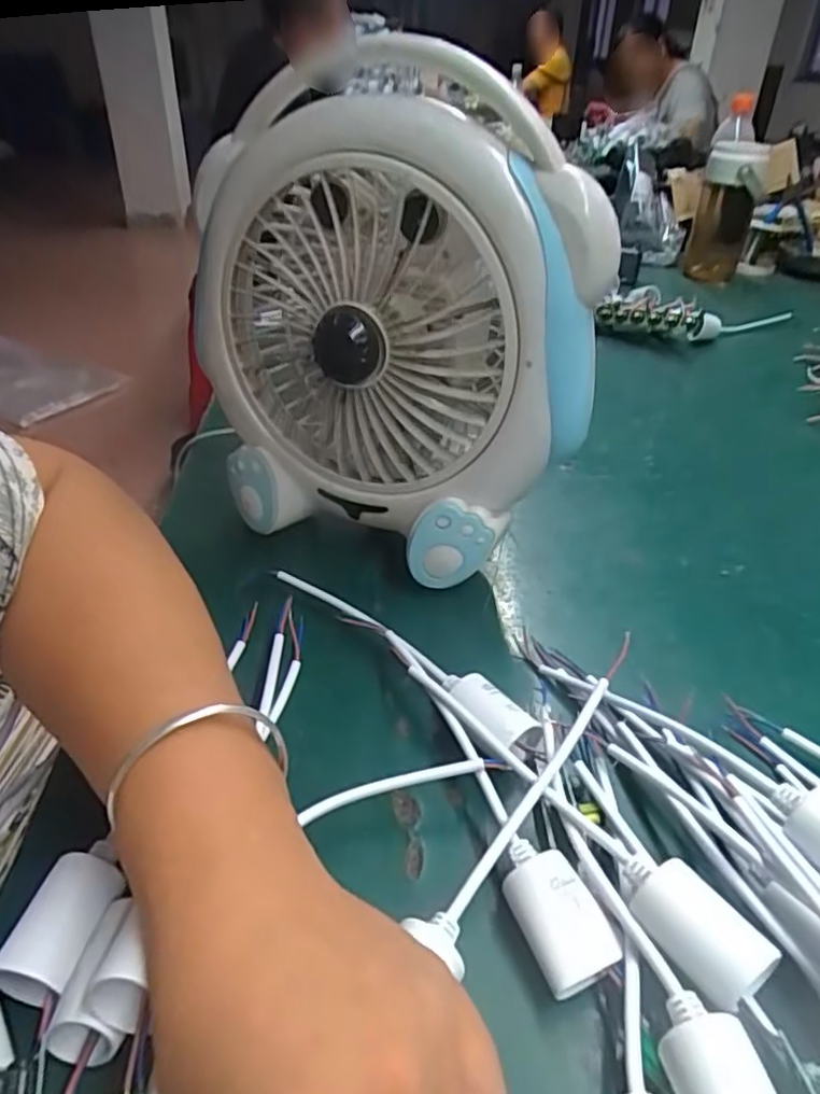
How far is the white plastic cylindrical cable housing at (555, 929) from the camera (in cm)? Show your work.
Opposite edges: (517, 838), (591, 986)
Physical span ≈ 6.3 cm
Span in pixels = √((591 − 517)² + (986 − 838)²) = 165 px
Focal length ≈ 680 px
Distance = focal length × physical span ÷ span in pixels = 680 × 6.3 ÷ 165 = 26.0 cm
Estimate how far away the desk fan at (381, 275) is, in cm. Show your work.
Opposite edges: (418, 33), (418, 585)
Physical span ≈ 33.2 cm
Span in pixels = 585 − 33 = 552 px
Distance = focal length × physical span ÷ span in pixels = 680 × 33.2 ÷ 552 = 40.9 cm
